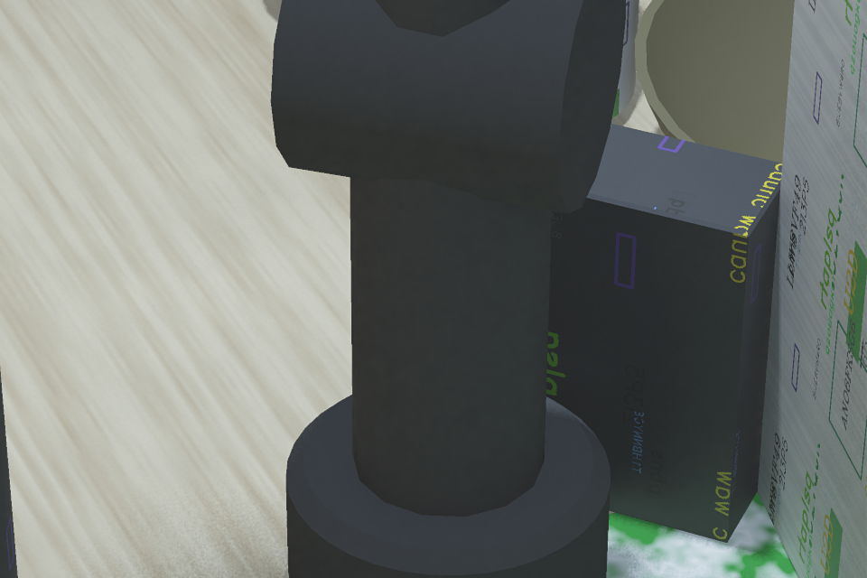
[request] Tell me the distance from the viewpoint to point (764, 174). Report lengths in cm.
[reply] 75.0 cm
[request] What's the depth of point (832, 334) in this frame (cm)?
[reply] 72.2 cm
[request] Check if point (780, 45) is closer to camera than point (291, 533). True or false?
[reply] false
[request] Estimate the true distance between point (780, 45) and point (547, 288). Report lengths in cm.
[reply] 23.4 cm
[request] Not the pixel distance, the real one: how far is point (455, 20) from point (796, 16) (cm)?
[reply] 9.4 cm
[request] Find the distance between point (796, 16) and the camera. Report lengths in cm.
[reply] 72.0 cm
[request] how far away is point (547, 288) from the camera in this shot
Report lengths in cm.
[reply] 72.0 cm
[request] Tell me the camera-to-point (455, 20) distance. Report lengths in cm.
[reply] 66.2 cm
